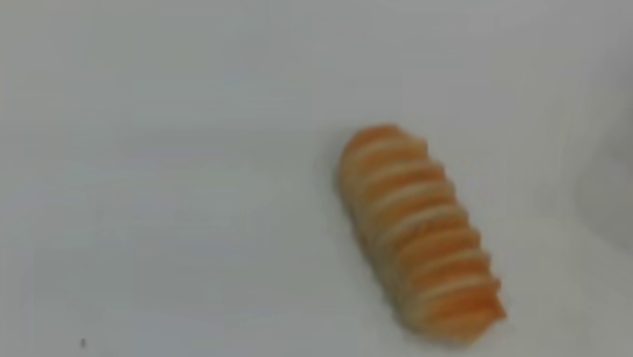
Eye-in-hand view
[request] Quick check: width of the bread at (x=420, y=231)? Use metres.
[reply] 0.065
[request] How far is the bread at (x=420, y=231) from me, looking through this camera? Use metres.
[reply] 0.505
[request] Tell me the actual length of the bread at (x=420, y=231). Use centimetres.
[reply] 14.7
